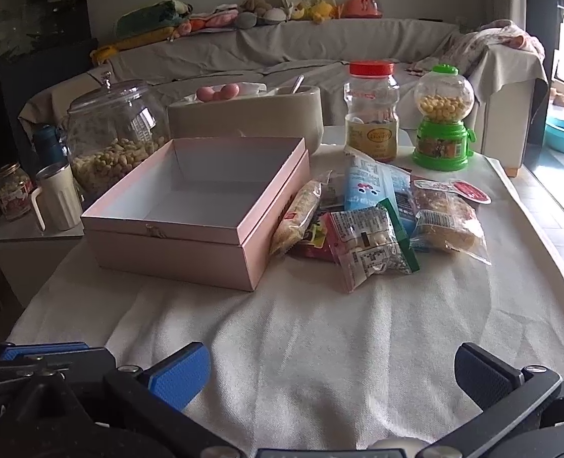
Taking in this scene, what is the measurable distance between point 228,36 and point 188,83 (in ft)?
1.307

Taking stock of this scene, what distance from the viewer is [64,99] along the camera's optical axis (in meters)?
1.760

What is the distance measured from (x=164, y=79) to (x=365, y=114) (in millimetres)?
2043

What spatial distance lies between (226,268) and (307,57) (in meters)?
1.982

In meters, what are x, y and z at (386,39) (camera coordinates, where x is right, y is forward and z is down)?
(0.556, 1.891, -1.096)

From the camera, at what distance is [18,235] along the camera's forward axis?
0.792 metres

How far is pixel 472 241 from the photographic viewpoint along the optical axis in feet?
1.039

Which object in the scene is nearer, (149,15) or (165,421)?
(165,421)

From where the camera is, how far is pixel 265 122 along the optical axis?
1.711 ft

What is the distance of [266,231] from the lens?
1.141 feet

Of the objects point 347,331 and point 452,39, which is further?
point 452,39

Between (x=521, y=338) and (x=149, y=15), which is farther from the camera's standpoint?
(x=149, y=15)

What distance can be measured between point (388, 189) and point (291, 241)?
12.7 centimetres

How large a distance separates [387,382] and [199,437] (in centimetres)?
20.4

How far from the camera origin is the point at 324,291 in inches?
12.63

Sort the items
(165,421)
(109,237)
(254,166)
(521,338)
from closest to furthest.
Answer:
(165,421)
(521,338)
(109,237)
(254,166)

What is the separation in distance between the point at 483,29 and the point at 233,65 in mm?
1408

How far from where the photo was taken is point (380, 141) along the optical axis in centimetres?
51.6

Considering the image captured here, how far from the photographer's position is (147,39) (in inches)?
82.64

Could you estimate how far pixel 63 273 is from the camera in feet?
1.279

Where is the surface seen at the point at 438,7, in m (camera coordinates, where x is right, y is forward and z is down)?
(0.895, 1.867, -1.382)

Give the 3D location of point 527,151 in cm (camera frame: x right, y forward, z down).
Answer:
(145.6, 187.8, -49.8)

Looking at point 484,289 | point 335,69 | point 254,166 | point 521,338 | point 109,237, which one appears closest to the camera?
point 521,338
